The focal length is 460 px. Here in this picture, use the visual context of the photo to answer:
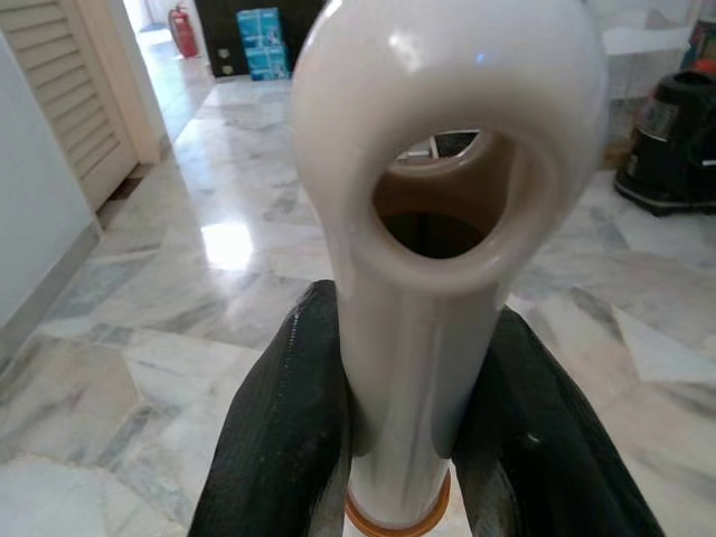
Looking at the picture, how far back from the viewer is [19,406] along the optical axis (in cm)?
104.9

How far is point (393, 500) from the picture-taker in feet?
0.291

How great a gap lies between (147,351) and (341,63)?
4.168 ft

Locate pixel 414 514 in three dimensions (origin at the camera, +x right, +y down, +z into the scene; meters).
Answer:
(0.011, 0.052, 0.095)

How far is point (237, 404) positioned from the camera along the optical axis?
0.263 ft

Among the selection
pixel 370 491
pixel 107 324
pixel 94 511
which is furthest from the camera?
pixel 107 324

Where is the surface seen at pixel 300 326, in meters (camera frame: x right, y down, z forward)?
(-0.010, 0.010, 0.075)

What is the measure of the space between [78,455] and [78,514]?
0.424 feet

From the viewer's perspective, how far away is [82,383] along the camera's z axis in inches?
43.13

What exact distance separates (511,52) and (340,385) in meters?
0.048

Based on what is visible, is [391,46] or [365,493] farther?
[365,493]

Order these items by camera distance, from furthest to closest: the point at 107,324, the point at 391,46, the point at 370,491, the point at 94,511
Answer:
the point at 107,324
the point at 94,511
the point at 370,491
the point at 391,46

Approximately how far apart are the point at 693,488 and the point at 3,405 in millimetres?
1453

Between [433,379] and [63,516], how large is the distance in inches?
42.13

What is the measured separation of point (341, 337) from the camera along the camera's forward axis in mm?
64

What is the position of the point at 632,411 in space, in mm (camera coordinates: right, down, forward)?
(561, 303, 948)

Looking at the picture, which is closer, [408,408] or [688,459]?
[408,408]

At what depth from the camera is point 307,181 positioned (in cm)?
6.4

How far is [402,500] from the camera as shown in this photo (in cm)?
8.8

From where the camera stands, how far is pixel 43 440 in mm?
974

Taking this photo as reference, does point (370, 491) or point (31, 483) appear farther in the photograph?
point (31, 483)

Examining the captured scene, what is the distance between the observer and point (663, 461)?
0.863 m
